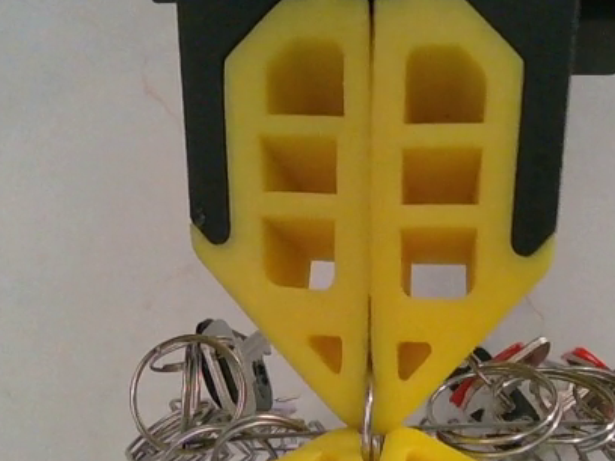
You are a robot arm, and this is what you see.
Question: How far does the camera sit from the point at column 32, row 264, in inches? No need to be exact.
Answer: around 12 in

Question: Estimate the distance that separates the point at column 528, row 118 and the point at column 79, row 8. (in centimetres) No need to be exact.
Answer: around 35 cm

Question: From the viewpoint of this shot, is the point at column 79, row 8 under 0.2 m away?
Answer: no

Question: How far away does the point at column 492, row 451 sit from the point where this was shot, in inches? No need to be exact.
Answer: around 6 in

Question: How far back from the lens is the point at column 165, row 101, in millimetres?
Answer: around 326 mm

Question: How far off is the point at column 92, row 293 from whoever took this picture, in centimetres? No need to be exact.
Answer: around 30 cm

